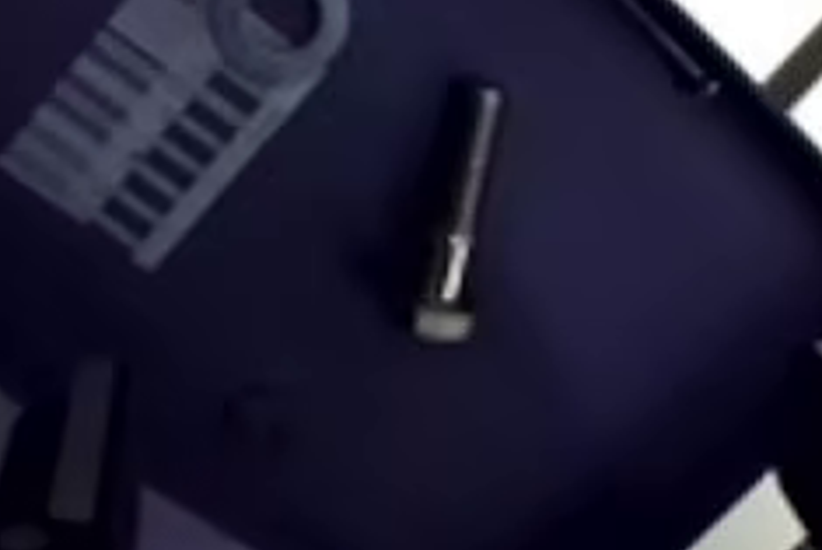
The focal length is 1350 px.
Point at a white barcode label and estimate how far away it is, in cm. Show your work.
Position in the image: (187, 78)
Endpoints: (109, 21), (257, 149)
Span in pixels = sqrt((257 - 109)**2 + (149 - 21)**2) = 196 px
Actual span ~ 3.5 cm
Depth = focal length * actual span / span in pixels = 1350 * 3.5 / 196 = 24.1 cm
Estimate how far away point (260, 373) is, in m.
0.261
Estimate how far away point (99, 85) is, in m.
0.236
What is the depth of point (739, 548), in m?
0.295
